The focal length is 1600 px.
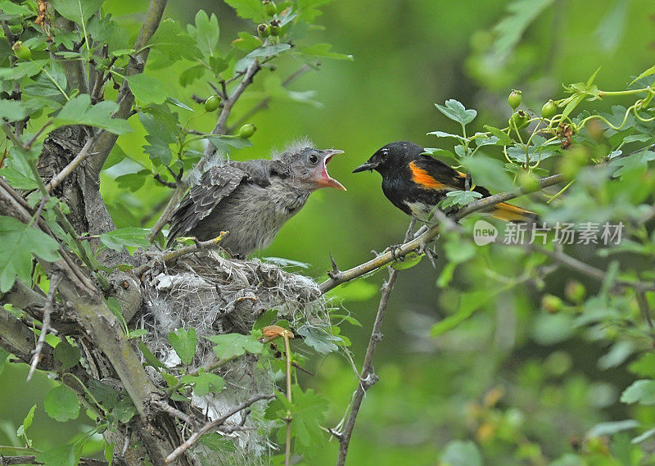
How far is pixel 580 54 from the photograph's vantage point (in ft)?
41.6

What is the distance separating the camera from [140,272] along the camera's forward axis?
596 centimetres

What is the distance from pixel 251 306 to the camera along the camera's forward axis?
6684 mm

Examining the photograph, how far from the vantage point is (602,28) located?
2.80m

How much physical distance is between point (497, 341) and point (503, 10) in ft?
16.0

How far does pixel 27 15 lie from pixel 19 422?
868cm

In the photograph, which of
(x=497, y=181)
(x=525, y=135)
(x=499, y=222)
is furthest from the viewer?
(x=525, y=135)

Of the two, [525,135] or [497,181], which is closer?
[497,181]

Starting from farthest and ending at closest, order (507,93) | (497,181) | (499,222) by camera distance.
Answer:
(507,93), (499,222), (497,181)

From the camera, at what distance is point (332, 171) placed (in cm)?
1430

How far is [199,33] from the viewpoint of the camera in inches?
275

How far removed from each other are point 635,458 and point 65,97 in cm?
218

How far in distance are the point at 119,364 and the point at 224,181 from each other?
13.1 ft

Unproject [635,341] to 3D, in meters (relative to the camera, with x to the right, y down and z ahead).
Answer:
(0.97, 0.34, 5.06)

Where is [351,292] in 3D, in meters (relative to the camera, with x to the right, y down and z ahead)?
(0.11, 0.27, 7.25)

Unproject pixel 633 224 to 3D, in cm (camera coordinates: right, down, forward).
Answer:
(68, -2, 354)

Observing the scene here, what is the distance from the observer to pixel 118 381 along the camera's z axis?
17.1 ft

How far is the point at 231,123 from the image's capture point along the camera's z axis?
9.72 meters

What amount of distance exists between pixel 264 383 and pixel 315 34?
32.5 ft

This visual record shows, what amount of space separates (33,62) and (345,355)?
2462 millimetres

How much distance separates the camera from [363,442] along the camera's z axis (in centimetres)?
1209

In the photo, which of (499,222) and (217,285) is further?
(217,285)

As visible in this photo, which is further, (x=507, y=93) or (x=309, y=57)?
(x=507, y=93)
